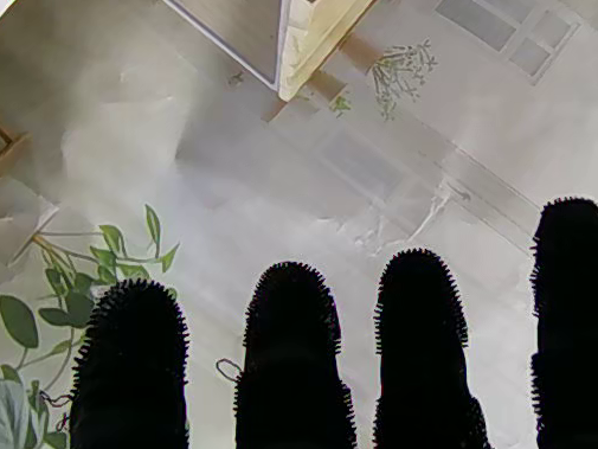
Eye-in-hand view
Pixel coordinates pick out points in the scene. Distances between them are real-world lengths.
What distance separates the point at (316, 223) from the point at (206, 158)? 143mm
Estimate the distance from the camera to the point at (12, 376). 726mm
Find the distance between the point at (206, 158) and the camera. 759mm
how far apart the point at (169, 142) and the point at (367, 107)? 220mm
